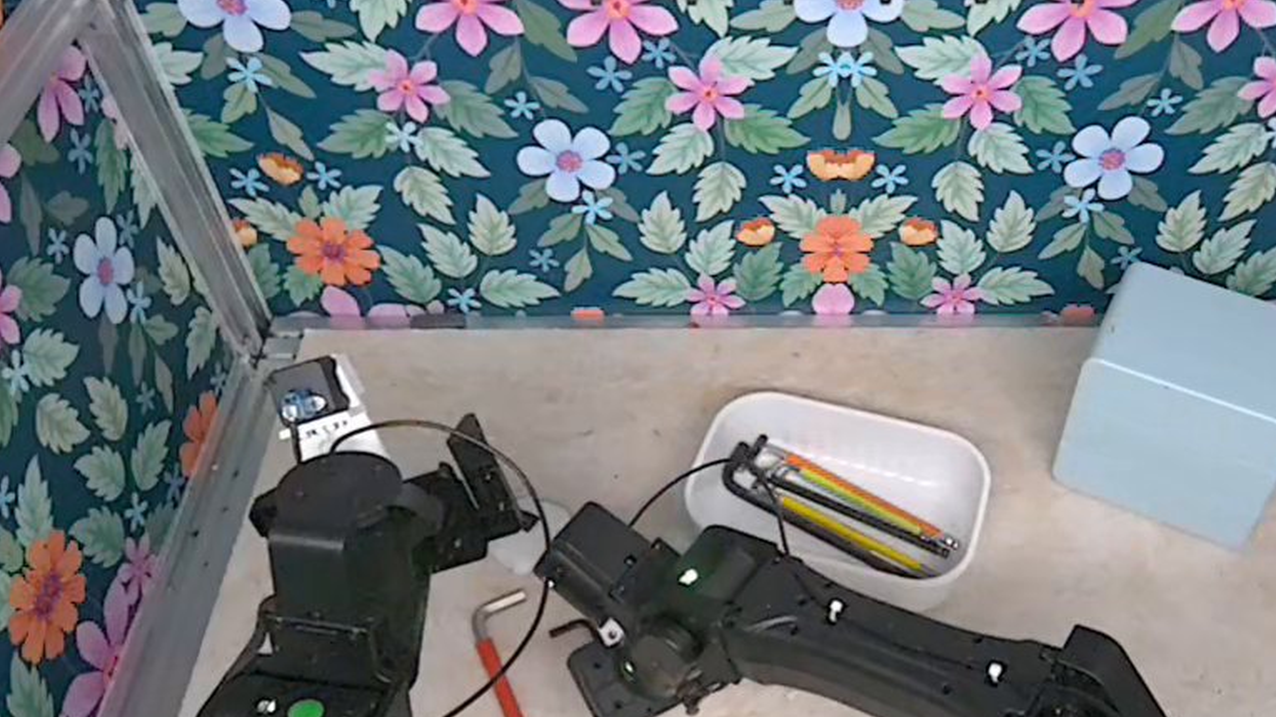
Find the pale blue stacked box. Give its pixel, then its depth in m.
(1196, 406), 0.949 m
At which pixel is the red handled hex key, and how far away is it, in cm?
(486, 649), 99.4 cm
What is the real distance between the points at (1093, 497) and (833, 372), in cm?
27.5
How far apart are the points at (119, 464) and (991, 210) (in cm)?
81.9
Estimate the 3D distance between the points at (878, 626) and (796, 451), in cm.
48.3
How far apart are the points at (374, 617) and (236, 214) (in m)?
0.73
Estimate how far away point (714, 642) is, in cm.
68.5
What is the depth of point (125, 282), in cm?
106.1
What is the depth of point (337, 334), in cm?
123.6
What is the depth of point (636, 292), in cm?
123.9
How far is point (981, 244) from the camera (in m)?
1.20
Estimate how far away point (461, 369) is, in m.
1.20
